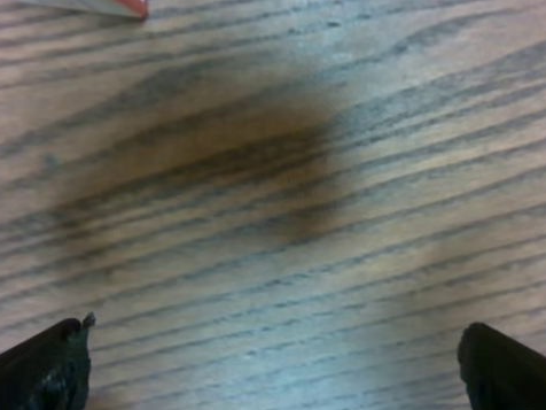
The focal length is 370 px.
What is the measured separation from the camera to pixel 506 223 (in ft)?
0.358

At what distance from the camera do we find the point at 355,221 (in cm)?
10.9

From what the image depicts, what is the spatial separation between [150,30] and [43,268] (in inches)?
3.00

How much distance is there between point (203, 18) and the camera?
3.80 inches

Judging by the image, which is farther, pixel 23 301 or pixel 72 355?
pixel 23 301

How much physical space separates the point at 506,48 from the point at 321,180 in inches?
2.40

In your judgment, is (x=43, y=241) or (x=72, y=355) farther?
(x=43, y=241)

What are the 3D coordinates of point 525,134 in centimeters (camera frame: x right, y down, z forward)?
(7.2, -2.0, 10.3)

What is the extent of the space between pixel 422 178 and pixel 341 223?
27 millimetres

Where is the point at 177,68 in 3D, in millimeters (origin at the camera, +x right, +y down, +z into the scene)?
(-25, -36, 99)

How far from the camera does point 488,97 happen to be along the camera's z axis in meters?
0.101

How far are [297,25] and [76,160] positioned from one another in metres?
0.071

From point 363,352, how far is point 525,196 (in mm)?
69

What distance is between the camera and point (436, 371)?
0.121 meters

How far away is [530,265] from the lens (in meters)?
0.112

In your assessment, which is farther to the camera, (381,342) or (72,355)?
(381,342)

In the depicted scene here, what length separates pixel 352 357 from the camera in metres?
0.120

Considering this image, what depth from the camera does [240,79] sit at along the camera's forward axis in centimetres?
10.0

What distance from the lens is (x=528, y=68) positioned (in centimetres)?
9.9

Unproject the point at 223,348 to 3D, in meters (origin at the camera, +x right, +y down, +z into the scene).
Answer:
(-0.016, 0.046, 0.119)

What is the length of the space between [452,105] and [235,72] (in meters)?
0.060
